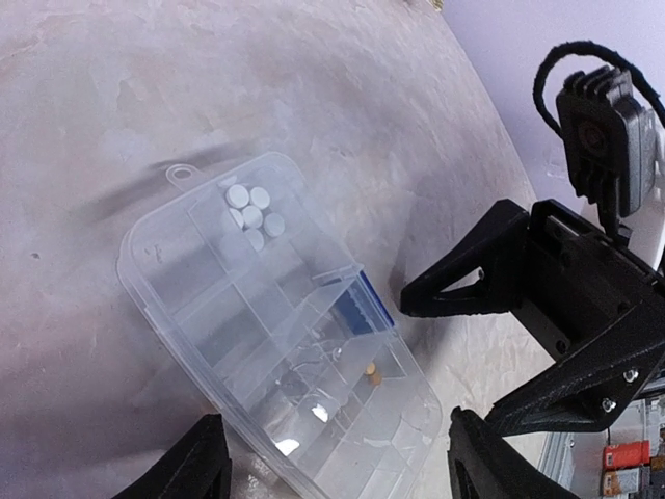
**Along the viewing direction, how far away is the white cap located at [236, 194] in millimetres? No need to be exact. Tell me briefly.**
Close to 128 millimeters.

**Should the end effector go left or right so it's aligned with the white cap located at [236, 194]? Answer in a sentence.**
That's left.

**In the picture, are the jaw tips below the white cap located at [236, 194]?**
Yes.

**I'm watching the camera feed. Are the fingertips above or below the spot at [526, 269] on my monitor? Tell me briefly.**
The fingertips appear below the spot at [526, 269] in the picture.

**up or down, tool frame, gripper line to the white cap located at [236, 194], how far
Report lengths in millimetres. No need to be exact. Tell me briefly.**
49 millimeters up relative to the gripper axis.

